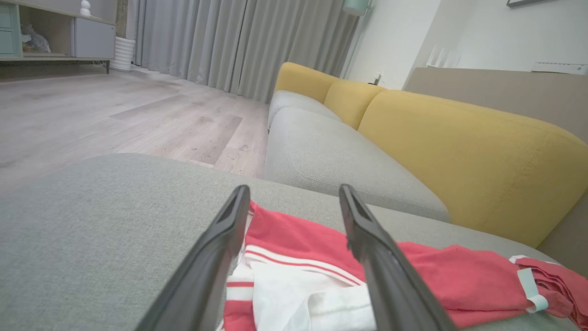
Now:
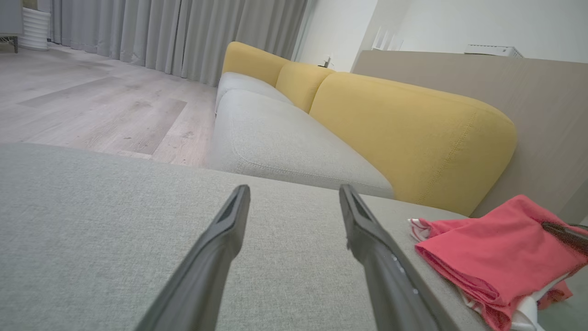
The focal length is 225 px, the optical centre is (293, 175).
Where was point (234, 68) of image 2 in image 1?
[285, 86]
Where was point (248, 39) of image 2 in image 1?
[299, 59]
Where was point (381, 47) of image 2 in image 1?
[436, 64]
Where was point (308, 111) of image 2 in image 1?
[356, 128]
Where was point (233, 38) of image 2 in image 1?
[286, 59]
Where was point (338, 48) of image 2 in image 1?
[390, 66]
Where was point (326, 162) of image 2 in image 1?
[378, 180]
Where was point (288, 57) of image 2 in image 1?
[337, 75]
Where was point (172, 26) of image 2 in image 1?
[232, 49]
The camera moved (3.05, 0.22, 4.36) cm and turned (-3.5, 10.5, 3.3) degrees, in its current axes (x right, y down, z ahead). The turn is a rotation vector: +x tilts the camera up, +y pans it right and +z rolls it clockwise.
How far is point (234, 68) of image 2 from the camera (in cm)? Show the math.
Same point in image 1: (285, 86)
Lens distortion: small
Corrected for the turn = (285, 86) rotated by (3.5, -10.5, -3.3) degrees = (236, 69)
Disparity in x = 236 − 234 = 2 px, too small to triangulate
Depth by eye ≈ 252.5 cm
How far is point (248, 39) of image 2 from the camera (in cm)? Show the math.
Same point in image 1: (299, 59)
Lens distortion: small
Corrected for the turn = (299, 59) rotated by (3.5, -10.5, -3.3) degrees = (249, 40)
Disparity in x = 249 − 248 = 1 px, too small to triangulate
Depth by eye ≈ 313.7 cm
